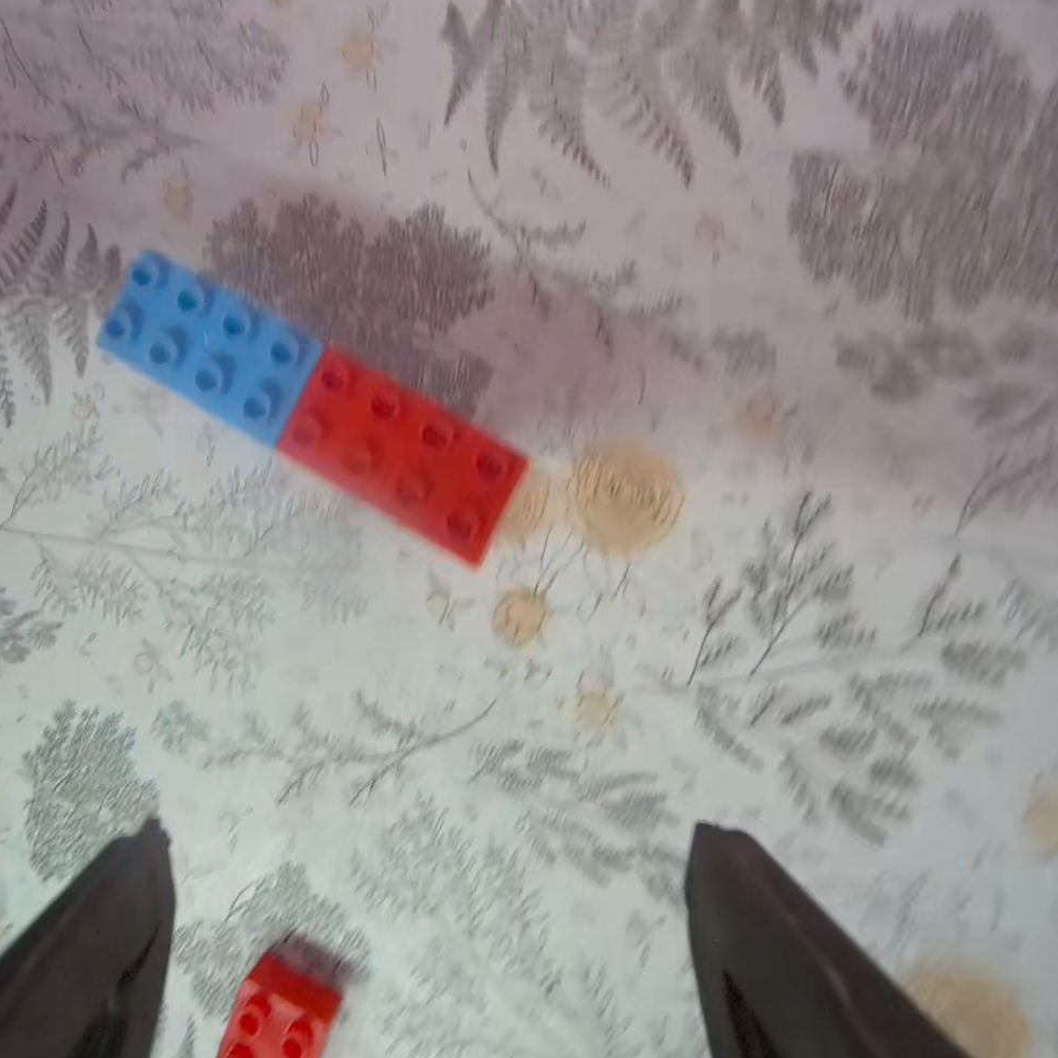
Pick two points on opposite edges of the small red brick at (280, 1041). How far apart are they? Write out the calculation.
True size ≈ 3.0 cm
Endpoints: (230, 1023), (319, 1056)
Size in the image = √((319 - 230)² + (1056 - 1023)²) = 95 px
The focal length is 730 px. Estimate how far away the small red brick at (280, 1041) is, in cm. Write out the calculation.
Distance from the camera = focal length · true size / size in the image = 730 · 3.0 / 95 = 23.1 cm
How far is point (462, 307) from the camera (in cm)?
27.5
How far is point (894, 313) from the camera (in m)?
0.248
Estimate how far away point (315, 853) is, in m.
0.259
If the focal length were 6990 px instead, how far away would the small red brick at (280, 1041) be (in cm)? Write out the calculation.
Distance from the camera = focal length · true size / size in the image = 6990 · 3.0 / 95 = 220.7 cm
